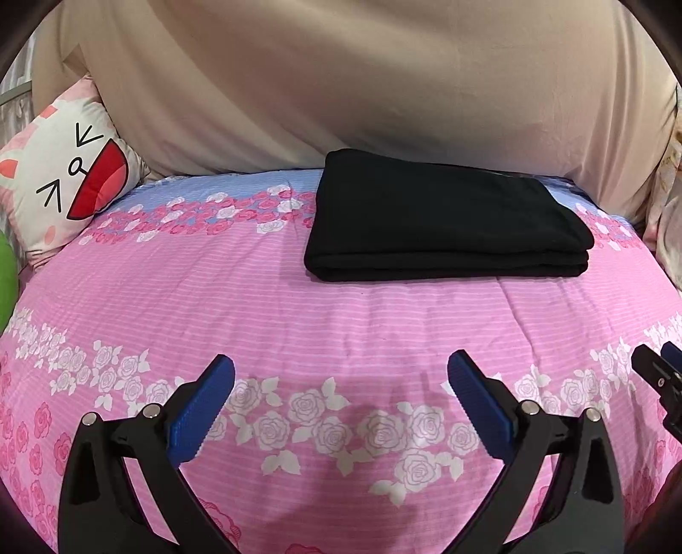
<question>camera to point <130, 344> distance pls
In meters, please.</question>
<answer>0.165 meters</answer>
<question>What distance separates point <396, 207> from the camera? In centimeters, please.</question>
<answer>24.6 centimeters</answer>
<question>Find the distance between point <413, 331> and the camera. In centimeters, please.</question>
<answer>18.3 centimeters</answer>
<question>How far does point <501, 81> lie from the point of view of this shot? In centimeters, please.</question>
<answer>23.5 centimeters</answer>
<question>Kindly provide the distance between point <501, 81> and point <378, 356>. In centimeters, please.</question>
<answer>39.1 centimeters</answer>
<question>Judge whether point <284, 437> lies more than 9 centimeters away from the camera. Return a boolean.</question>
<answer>True</answer>
